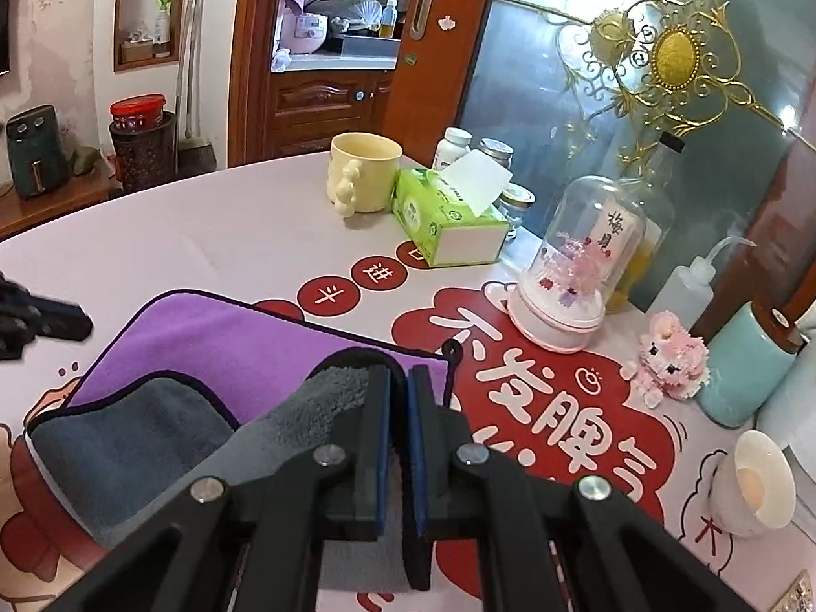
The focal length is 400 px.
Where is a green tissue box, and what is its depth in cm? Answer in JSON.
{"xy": [448, 219], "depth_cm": 42.5}
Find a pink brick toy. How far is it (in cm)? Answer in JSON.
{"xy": [671, 355], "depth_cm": 32.4}
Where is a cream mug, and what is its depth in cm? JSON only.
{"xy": [363, 174], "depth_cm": 46.5}
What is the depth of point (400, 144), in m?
0.756
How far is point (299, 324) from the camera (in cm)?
34.4
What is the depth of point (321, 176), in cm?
58.4
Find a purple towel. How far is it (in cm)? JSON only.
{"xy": [241, 339], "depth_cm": 31.4}
